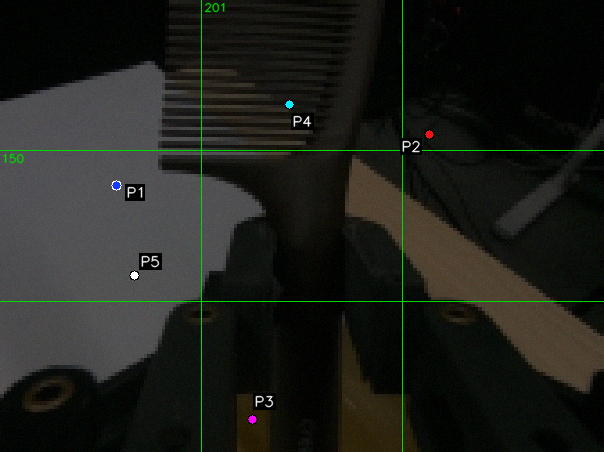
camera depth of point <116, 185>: 33 centimetres
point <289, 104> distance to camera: 9 centimetres
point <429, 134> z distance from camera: 161 centimetres
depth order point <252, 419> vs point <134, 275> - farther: Point <134, 275>
